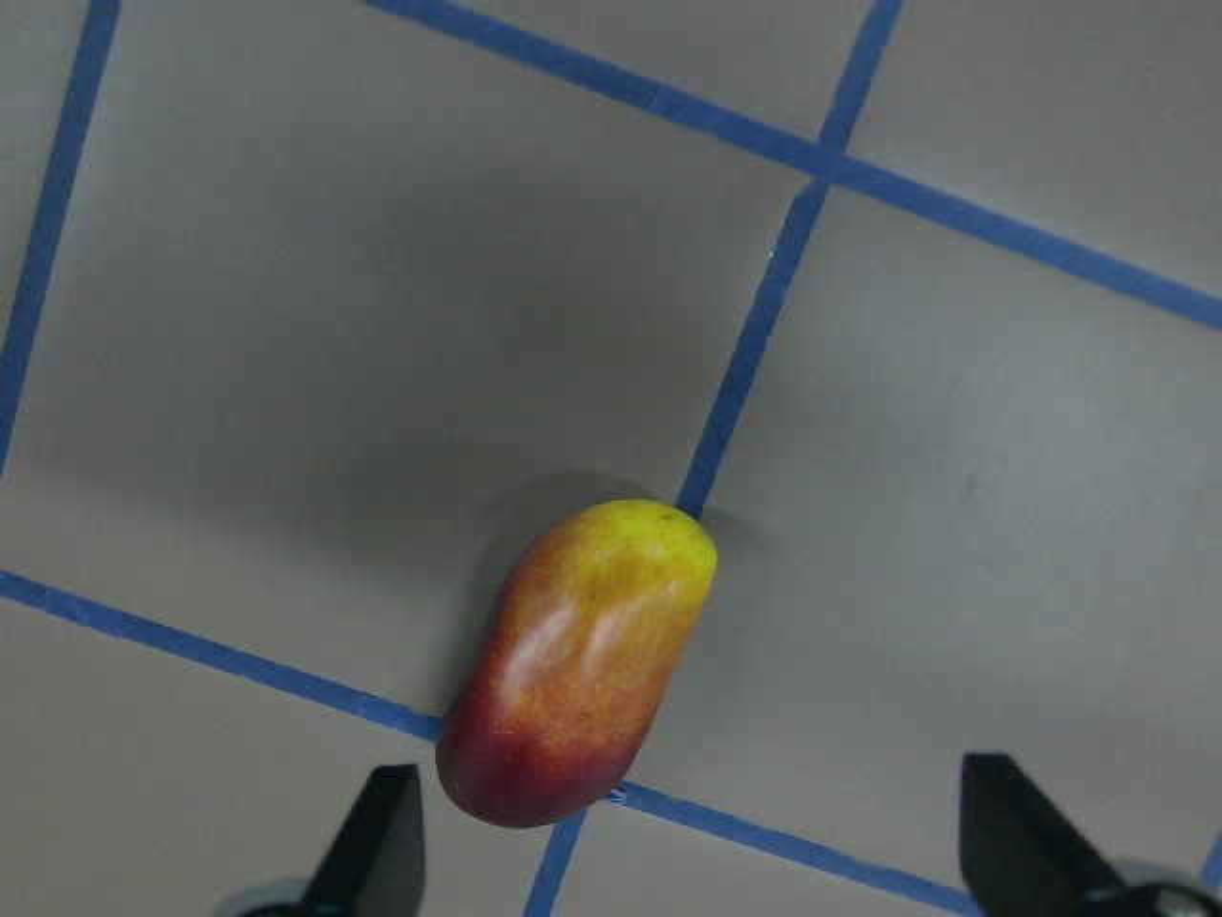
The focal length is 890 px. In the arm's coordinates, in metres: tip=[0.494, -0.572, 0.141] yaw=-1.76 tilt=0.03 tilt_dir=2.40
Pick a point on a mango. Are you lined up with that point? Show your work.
Mango: pixel (600, 602)
Spot straight below the gripper: (665, 600)
Gap right in the picture ≈ -0.019 m
Gap up in the picture ≈ 0.000 m
Picture right, in the arm's axes = (cos(yaw), sin(yaw)) = (cos(-1.76), sin(-1.76)) = (-0.188, -0.982)
Picture up, in the arm's axes = (-sin(yaw), cos(yaw)) = (0.982, -0.188)
Move = gap right × picture right + gap up × picture up = -0.019 × (-0.188, -0.982) + 0.000 × (0.982, -0.188) = (0.004, 0.019) m
Target = tip + move = (0.494, -0.572) + (0.004, 0.019) = (0.498, -0.553) m
Length of the move = √(0.004² + 0.019²) = 0.019 m
Lined up (within 0.02 m)? 0.019 < 0.02, so yes
